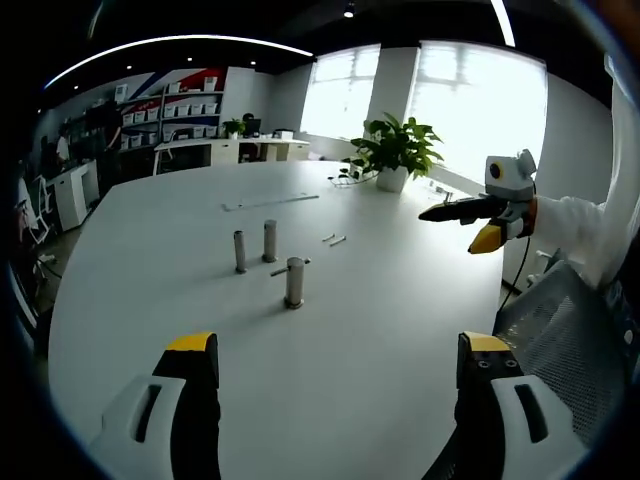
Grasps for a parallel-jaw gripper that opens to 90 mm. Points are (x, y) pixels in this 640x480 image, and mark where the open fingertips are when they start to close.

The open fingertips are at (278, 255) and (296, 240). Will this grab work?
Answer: No

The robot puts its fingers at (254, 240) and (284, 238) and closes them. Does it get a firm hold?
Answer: Yes

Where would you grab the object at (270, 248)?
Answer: [[251, 240], [287, 239]]

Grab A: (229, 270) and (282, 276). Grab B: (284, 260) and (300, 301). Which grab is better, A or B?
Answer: B

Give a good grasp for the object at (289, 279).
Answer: [[278, 291], [312, 277]]

